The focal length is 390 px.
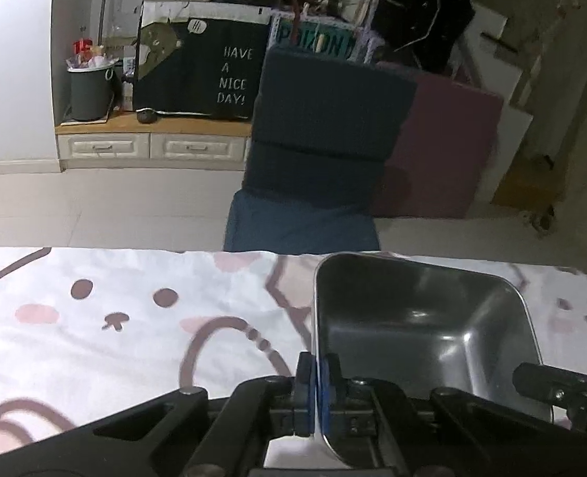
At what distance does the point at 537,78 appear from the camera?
1.852m

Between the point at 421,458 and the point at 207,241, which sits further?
the point at 207,241

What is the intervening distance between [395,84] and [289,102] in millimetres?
268

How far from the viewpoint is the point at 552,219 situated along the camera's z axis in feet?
7.982

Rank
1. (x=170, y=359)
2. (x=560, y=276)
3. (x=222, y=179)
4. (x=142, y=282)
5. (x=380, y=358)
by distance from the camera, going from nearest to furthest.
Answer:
(x=380, y=358) < (x=170, y=359) < (x=142, y=282) < (x=560, y=276) < (x=222, y=179)

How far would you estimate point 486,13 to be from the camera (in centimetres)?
154.6

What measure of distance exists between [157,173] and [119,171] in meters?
0.210

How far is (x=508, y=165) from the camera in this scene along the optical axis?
2.214 metres

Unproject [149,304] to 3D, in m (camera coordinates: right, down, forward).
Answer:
(-0.137, 0.060, 0.349)

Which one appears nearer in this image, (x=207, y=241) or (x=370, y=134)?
(x=370, y=134)

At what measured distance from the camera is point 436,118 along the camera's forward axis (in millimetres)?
1695

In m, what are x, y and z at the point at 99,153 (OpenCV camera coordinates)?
(-0.999, -0.453, 1.796)

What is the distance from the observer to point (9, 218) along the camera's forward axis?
1.460 metres

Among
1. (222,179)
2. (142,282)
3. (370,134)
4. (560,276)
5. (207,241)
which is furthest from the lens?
(222,179)

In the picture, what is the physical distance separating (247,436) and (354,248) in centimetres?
95.6

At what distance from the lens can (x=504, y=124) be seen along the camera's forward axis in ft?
6.589

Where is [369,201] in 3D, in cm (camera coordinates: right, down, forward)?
(22.3, -11.1, 113.6)

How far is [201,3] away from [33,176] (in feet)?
3.993

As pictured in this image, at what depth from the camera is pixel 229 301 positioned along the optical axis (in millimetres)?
370

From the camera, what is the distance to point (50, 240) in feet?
4.657

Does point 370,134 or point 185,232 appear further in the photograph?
point 185,232

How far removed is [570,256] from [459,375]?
260.0cm

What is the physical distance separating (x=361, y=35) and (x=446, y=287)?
5.729 ft
